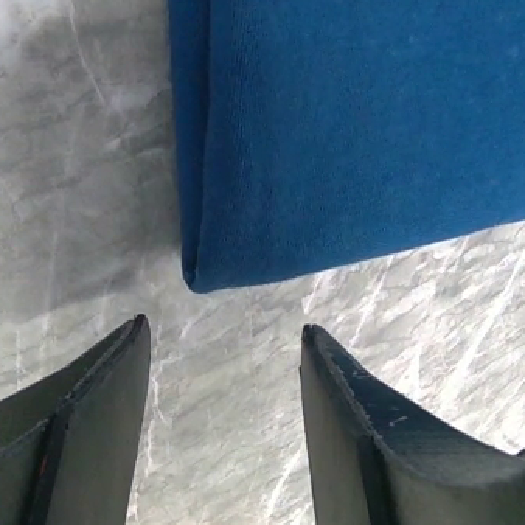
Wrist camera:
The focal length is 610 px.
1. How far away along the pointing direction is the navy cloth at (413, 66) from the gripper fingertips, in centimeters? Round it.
6 cm
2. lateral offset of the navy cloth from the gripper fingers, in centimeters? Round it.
5 cm to the right
